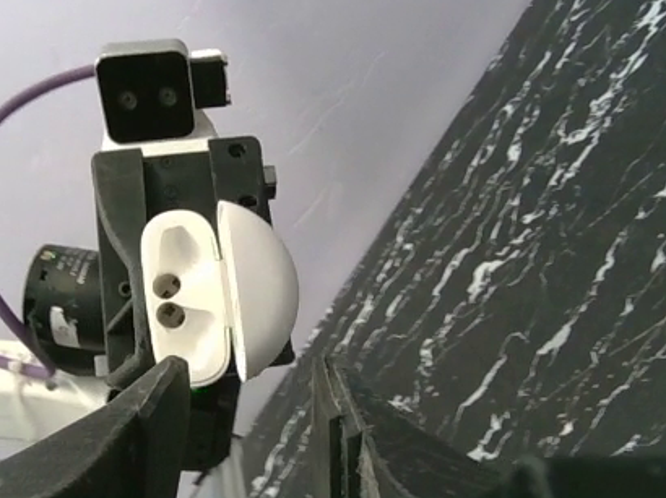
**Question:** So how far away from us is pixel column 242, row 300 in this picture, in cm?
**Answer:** 17cm

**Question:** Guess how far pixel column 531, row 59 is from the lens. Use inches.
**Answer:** 27in

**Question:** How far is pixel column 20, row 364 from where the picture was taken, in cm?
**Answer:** 37cm

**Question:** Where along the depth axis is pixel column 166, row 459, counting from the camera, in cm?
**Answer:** 12cm

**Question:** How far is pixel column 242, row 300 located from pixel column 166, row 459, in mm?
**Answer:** 59mm

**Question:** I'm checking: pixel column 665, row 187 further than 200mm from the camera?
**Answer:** yep

